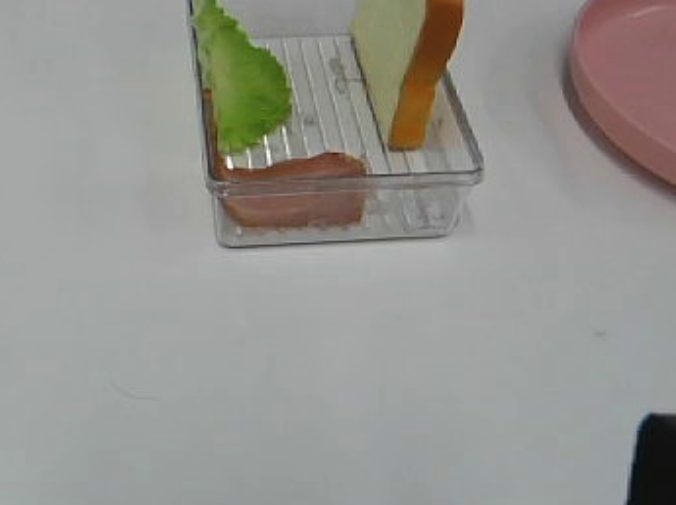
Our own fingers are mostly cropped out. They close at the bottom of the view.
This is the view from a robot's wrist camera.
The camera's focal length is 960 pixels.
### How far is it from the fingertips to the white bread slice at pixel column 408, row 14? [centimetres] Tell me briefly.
About 40 centimeters straight-line.

